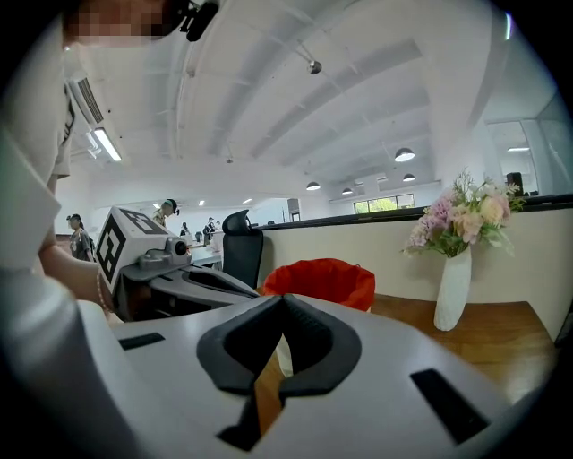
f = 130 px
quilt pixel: Not in this picture.
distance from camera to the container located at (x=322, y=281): 28 centimetres.
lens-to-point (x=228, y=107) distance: 217 centimetres.
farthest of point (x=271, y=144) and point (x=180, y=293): Point (x=271, y=144).
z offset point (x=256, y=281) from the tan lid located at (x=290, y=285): Not found.
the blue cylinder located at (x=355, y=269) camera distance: Not in view.
